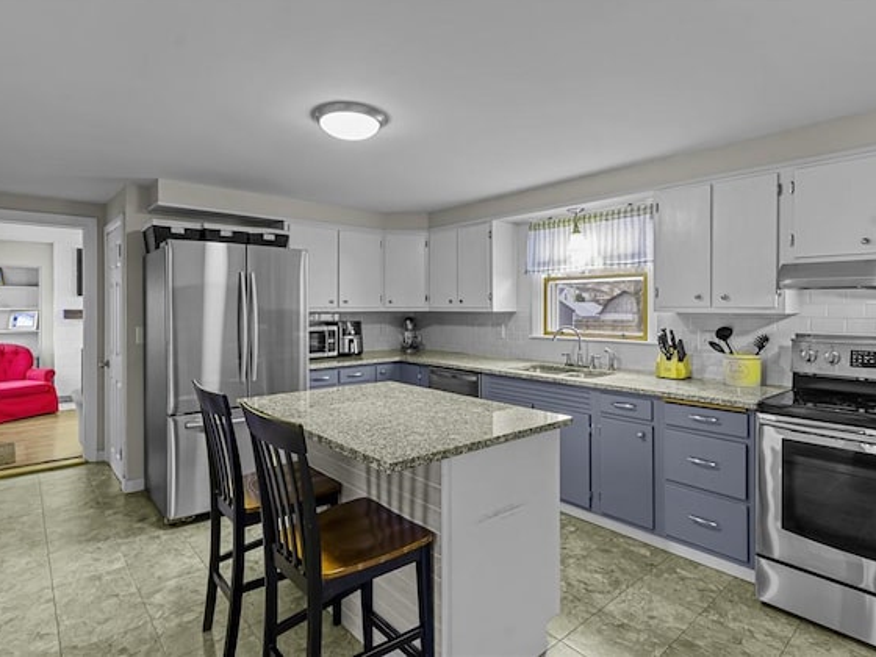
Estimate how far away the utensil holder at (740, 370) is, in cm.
301.9
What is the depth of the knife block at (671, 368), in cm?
338.0
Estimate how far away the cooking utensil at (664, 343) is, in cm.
345.8
